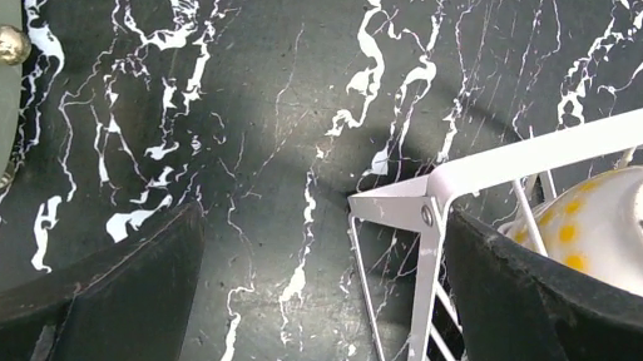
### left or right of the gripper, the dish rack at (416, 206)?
The side of the gripper that the dish rack is on is the right.

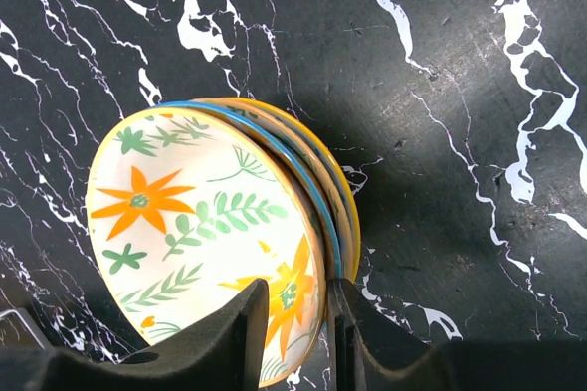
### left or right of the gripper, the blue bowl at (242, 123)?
The side of the gripper that the blue bowl at (242, 123) is on is the left.

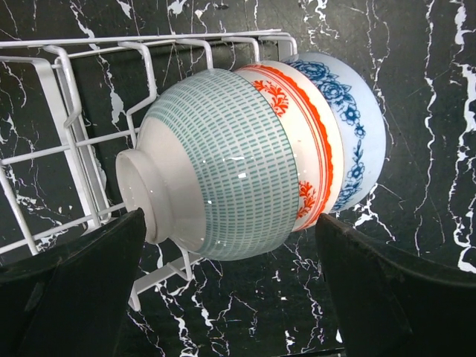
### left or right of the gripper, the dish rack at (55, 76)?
The side of the gripper that the dish rack is on is the left.

